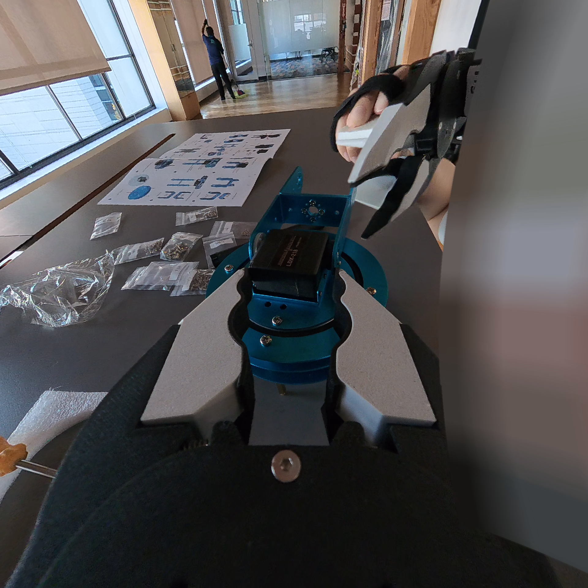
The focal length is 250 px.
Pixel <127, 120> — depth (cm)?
461.7 centimeters

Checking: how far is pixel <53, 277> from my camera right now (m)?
0.305 meters

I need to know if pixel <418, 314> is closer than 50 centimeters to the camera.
Yes

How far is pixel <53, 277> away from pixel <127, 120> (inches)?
239.3 inches

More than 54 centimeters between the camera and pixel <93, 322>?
No

